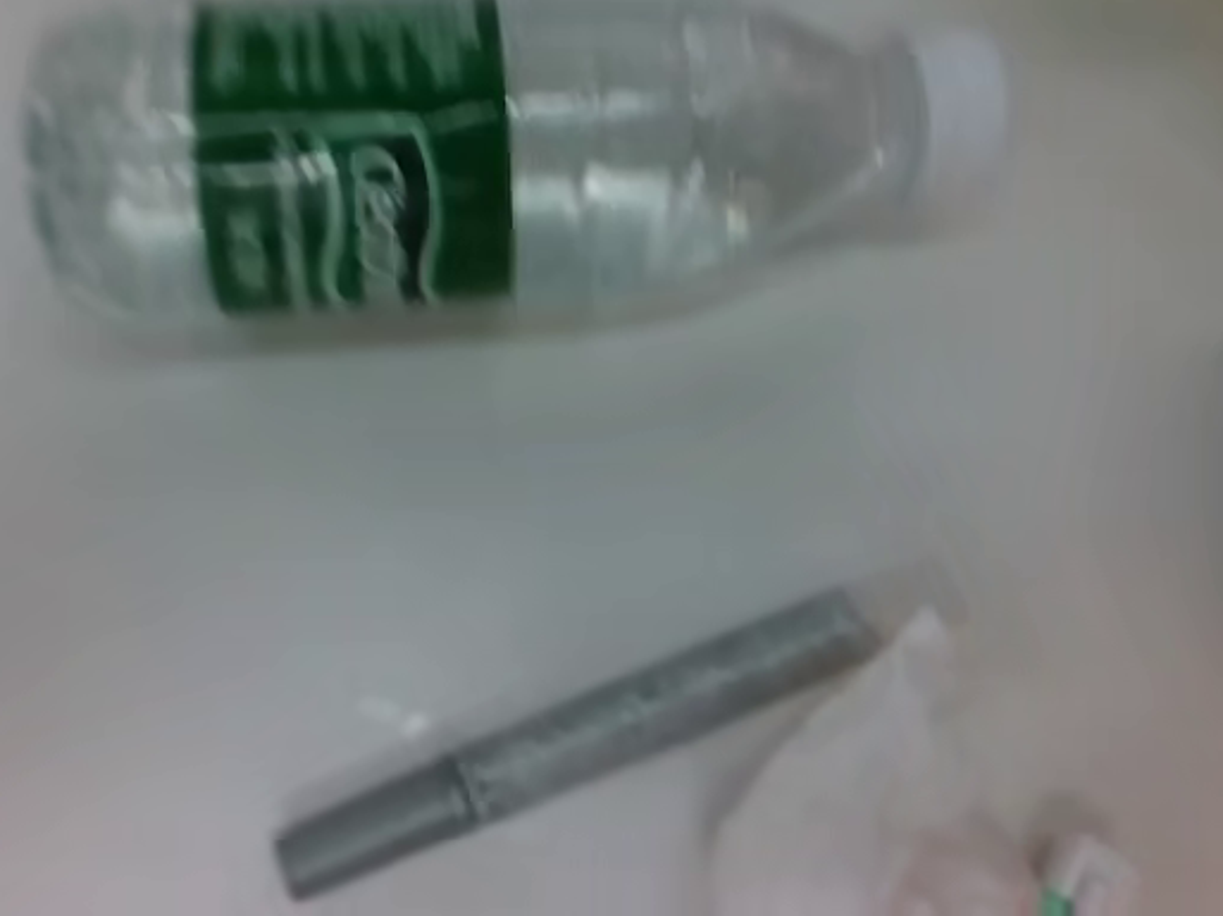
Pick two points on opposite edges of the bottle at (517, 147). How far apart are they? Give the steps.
Physical size: about 17.6 cm
Edge pixels: (30, 164), (1004, 131)
Apparent size = sqrt((1004 - 30)^2 + (164 - 131)^2) = 975 px
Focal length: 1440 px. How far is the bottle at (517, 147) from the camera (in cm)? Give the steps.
Depth = focal length * physical size / apparent size = 1440 * 17.6 / 975 = 26.0 cm
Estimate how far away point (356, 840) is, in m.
0.252
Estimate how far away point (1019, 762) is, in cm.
26.6
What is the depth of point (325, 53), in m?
0.246
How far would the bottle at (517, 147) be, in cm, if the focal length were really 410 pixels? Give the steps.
Depth = focal length * physical size / apparent size = 410 * 17.6 / 975 = 7.4 cm
